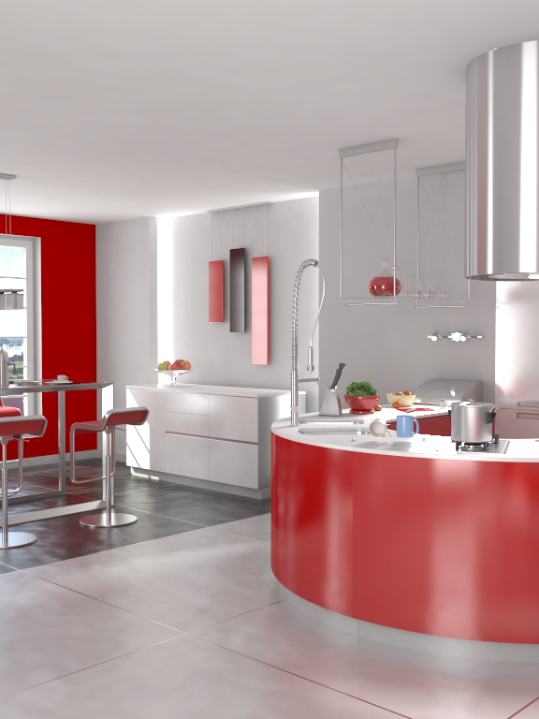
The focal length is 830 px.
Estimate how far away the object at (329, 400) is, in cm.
522.0
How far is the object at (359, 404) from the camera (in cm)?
535.3
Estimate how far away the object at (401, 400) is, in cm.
585.5
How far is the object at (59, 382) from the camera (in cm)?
643.3
